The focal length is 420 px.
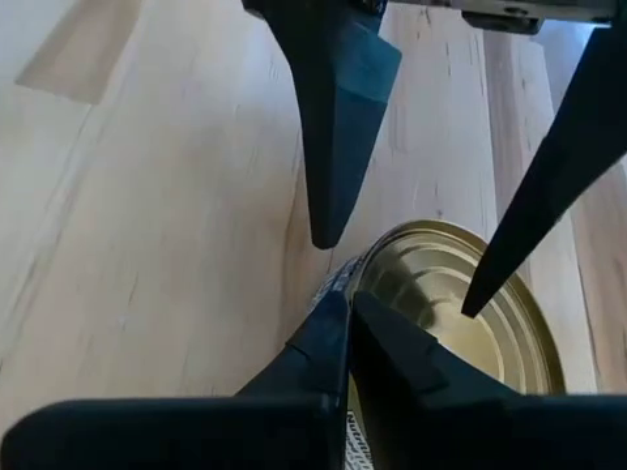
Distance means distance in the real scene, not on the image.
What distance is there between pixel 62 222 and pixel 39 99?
54 millimetres

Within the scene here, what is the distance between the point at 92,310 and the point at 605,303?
220 mm

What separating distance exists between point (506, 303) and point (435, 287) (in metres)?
0.03

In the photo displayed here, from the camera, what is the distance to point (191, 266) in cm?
15.4

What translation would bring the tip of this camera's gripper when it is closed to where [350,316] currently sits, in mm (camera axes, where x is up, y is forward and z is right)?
(1, -19, -3)

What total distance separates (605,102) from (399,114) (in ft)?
0.44

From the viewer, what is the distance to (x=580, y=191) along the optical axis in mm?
94

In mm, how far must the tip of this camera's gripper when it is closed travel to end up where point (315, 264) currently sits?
59

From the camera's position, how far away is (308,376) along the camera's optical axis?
0.209 feet

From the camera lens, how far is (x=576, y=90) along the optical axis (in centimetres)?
8.4

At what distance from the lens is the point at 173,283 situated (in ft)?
0.49

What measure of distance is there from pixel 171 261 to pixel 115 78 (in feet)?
0.28

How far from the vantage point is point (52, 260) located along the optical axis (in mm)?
142

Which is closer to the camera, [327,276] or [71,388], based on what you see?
[71,388]

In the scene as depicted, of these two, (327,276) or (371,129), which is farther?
(327,276)

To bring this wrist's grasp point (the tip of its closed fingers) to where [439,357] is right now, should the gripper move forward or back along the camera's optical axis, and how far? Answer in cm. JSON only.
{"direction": "back", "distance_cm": 3.8}

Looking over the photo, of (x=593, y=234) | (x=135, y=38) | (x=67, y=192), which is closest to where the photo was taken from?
(x=67, y=192)

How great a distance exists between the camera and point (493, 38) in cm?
25.8

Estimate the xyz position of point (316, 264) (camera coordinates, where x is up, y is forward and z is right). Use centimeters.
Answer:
(-1.2, 16.7, 0.1)

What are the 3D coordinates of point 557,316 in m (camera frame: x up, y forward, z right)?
(-0.037, 0.188, 0.109)

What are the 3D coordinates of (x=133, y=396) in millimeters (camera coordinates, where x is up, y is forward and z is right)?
(-51, 133, -57)

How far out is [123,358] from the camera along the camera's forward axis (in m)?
0.14

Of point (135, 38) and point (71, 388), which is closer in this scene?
point (71, 388)

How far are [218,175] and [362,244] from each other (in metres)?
0.07

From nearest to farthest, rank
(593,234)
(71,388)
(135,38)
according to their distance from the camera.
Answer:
(71,388) < (135,38) < (593,234)

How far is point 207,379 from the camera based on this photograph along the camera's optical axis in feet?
0.46

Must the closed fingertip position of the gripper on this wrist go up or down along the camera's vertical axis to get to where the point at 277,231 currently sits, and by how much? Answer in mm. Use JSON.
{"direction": "up", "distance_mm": 20}
